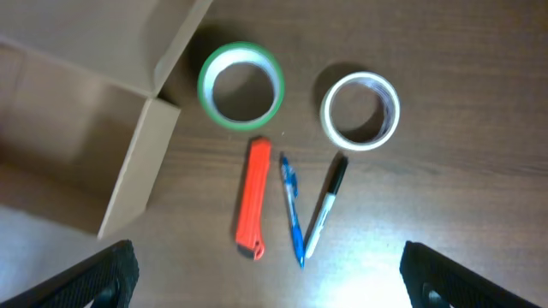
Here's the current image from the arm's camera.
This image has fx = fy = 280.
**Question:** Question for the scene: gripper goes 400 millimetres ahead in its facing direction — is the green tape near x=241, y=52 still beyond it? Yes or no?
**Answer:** no

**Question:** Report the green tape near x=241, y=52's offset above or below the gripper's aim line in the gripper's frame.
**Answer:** up 46 millimetres

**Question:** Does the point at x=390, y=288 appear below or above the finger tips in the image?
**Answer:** below

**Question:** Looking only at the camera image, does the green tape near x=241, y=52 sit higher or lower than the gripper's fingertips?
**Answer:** higher

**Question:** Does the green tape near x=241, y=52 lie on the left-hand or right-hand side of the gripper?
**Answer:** left

